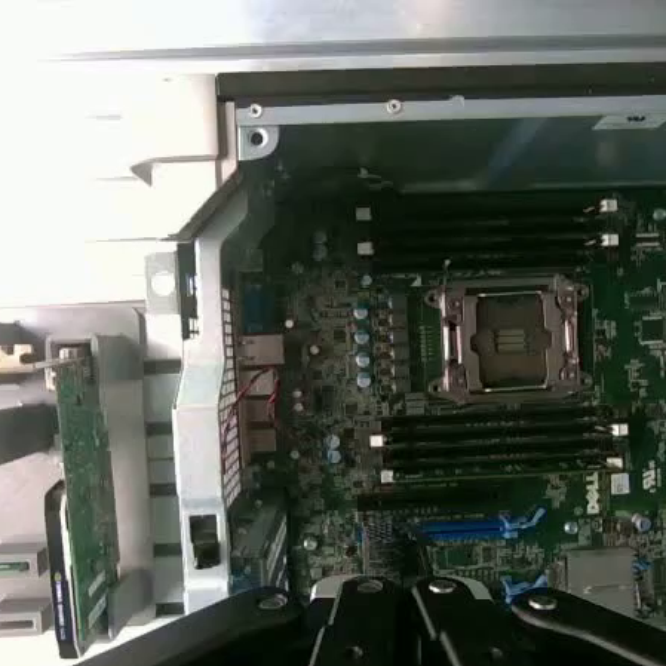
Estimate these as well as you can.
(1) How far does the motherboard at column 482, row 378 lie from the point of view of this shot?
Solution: around 361 millimeters
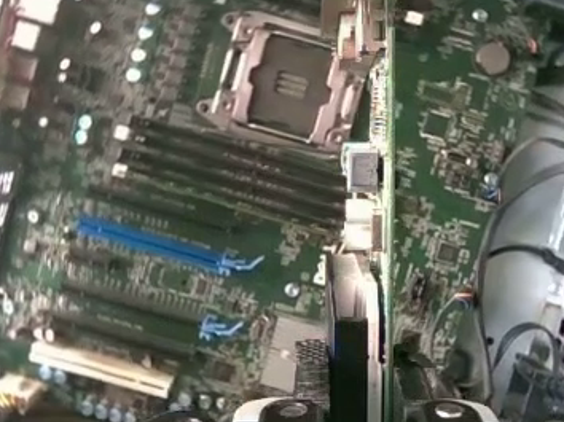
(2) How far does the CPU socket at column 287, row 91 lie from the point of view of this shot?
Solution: around 382 millimeters
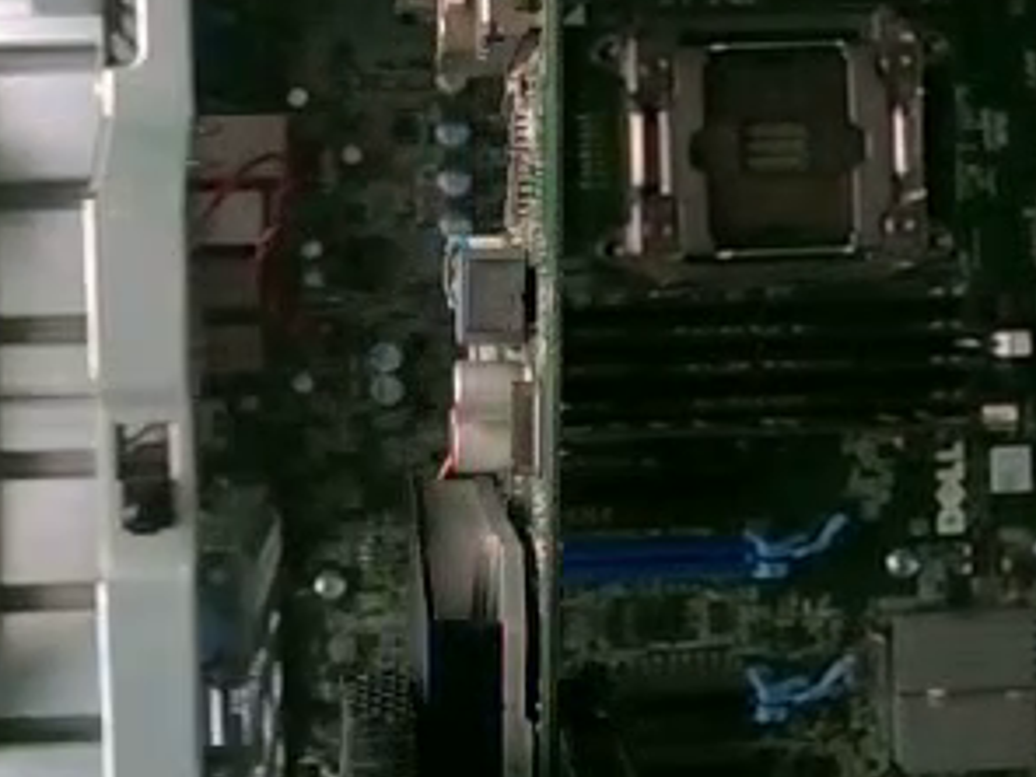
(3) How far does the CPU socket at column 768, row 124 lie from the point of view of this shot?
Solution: around 392 millimeters
